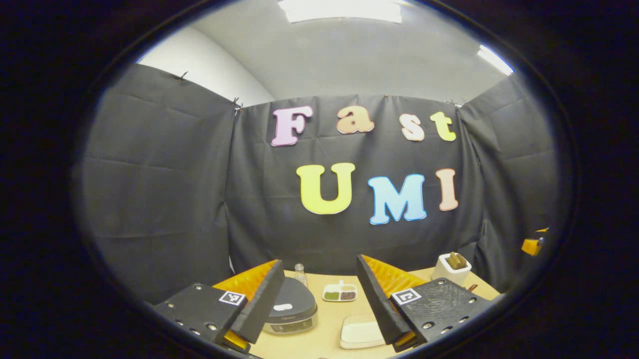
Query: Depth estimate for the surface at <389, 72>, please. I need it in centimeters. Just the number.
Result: 182.3
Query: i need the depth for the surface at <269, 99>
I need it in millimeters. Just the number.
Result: 2613
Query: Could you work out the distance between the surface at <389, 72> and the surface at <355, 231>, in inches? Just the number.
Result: 108.5
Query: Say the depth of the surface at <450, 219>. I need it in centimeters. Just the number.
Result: 80.1
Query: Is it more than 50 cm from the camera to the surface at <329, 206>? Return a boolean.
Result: True
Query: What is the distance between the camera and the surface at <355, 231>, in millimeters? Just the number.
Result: 916
